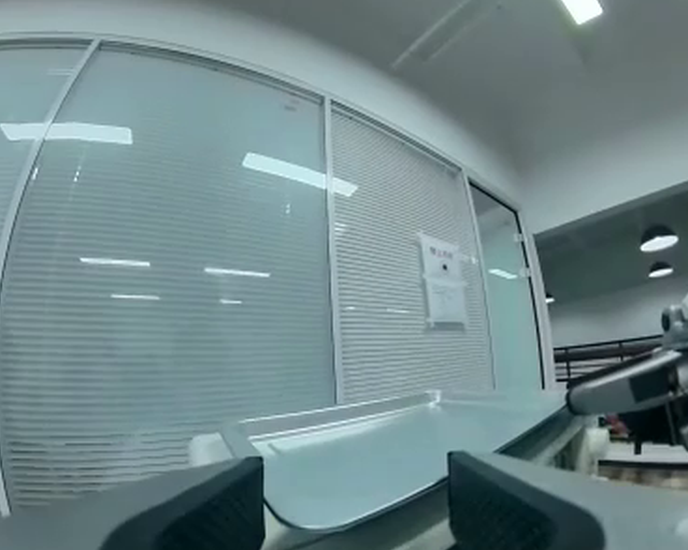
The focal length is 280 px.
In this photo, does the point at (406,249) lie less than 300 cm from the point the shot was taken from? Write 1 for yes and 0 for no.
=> 1
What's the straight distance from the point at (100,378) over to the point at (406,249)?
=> About 126.6 cm.
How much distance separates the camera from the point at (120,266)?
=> 69.3 cm or so.
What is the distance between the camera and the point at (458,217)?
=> 167.8 cm.
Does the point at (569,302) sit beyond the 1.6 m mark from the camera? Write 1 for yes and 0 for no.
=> 1
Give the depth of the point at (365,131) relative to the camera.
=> Its depth is about 143.1 cm.
